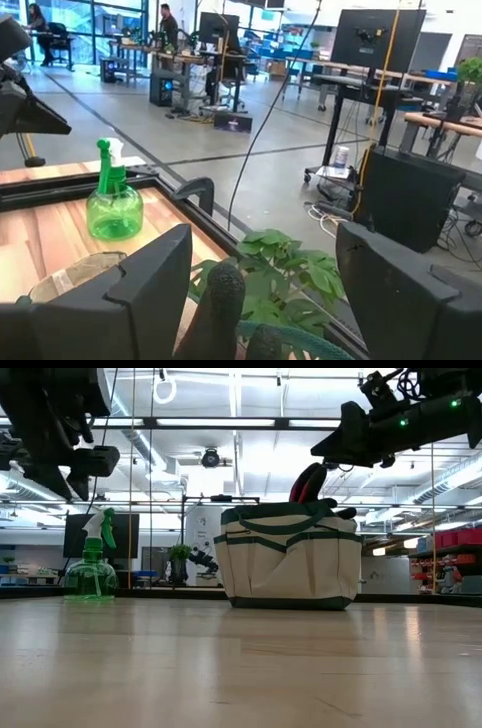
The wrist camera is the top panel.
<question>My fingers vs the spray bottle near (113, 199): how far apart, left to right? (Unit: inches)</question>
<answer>Best guess: 7.8 in to the left.</answer>
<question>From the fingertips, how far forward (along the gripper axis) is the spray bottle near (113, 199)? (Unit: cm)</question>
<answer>Approx. 35.9 cm.</answer>
